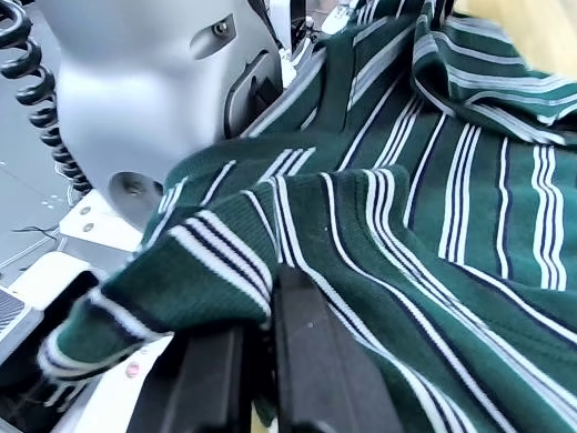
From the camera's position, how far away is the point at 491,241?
14.4 centimetres

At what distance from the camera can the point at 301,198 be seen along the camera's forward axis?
0.403 feet

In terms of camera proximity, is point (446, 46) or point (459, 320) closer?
point (459, 320)

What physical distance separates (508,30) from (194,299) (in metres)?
0.339

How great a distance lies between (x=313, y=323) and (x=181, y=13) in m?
0.119

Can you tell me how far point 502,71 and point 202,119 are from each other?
0.203 meters

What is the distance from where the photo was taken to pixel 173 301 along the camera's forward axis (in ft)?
0.201

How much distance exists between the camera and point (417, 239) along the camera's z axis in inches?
5.77

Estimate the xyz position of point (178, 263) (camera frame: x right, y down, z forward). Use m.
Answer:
(-0.021, 0.009, 0.063)

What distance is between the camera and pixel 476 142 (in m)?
0.192

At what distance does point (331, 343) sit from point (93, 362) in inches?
1.71

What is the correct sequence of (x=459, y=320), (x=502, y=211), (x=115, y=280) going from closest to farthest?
(x=115, y=280), (x=459, y=320), (x=502, y=211)

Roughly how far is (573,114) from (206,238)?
23.1 centimetres

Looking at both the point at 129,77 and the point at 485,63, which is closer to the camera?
the point at 129,77

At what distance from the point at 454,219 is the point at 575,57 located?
195 mm

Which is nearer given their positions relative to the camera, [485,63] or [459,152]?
[459,152]

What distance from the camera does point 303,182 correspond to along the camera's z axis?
127mm

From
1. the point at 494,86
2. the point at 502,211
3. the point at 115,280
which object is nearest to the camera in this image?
the point at 115,280

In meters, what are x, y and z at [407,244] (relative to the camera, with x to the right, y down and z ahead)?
(0.049, 0.012, 0.142)

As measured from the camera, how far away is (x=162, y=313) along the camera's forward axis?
2.38 inches

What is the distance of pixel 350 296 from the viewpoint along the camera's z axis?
11.2 centimetres

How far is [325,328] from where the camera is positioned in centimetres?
6.6

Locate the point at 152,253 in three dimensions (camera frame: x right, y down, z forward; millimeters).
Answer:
(-26, 7, 63)
